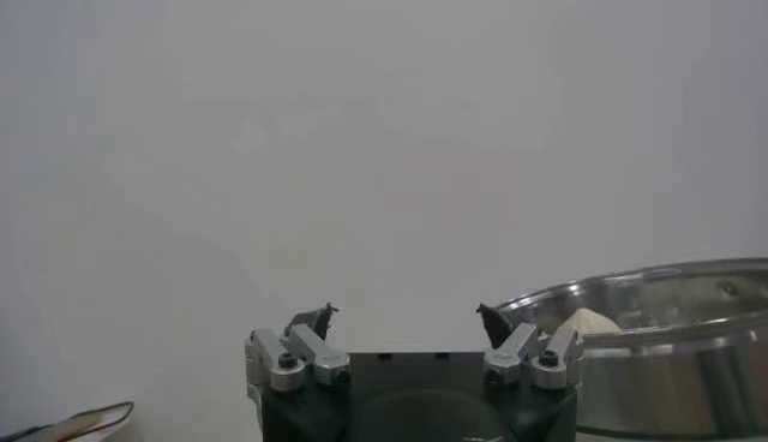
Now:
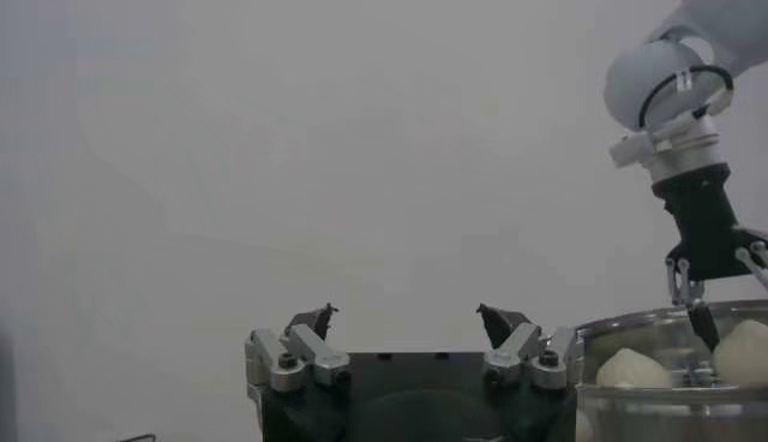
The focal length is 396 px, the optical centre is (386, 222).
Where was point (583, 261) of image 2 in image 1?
[552, 231]
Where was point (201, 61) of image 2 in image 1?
[170, 27]
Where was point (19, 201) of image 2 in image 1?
out of view
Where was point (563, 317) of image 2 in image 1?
[532, 285]
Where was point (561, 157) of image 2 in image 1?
[533, 130]
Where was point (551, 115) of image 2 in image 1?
[524, 88]
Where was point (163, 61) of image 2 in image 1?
[130, 26]
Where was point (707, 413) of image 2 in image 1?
[644, 354]
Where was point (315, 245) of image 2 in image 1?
[290, 215]
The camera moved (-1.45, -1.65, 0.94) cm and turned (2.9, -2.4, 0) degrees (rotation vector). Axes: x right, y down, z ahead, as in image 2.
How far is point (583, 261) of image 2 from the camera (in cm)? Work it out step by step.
In image 1: (552, 231)
Lens distortion: small
With the camera's turn undone = (552, 231) rotated by (-2.9, 2.4, 0) degrees = (572, 251)
Shift in x = 572 - 583 = -11 px
Pixels from centre = 572 - 386 = 186 px
Depth = (focal length × move right - pixels from centre × move ahead) / shift = (396 × (-1.45) - 186 × 0.94) / (-11) = (-574.2 - 174.84) / (-11) = -749.04 / (-11) = 68.1 cm
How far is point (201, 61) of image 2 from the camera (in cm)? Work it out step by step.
In image 1: (170, 27)
Lens distortion: small
With the camera's turn undone = (170, 27) rotated by (-2.9, 2.4, 0) degrees = (196, 55)
Shift in y = 55 - 61 = -6 px, too small to triangulate
Depth by eye ≈ 70.3 cm
